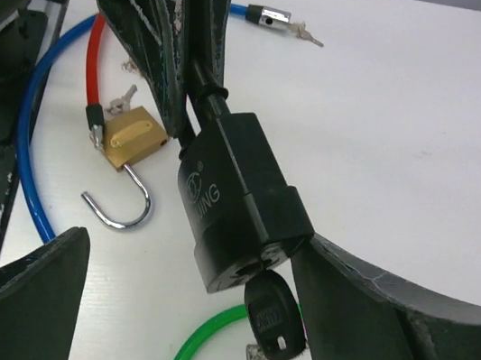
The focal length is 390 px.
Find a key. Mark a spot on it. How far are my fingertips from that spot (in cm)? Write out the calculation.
Where the fingertips would meet: pixel (188, 233), depth ≈ 15.0 cm
Key: pixel (270, 301), depth ≈ 12.5 cm
Ahead = object depth - fingertip depth = 12.5 - 15.0 = -2.5 cm
Right of the fingertips ≈ 2.6 cm
Down from the fingertips ≈ 1.9 cm
Total distance = sqrt(ahead^2 + right^2 + down^2) = sqrt((-2.5)^2 + 2.6^2 + 1.9^2) = 4.1 cm
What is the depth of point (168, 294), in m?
0.339
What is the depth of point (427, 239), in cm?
41.2
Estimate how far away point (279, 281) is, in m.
0.125
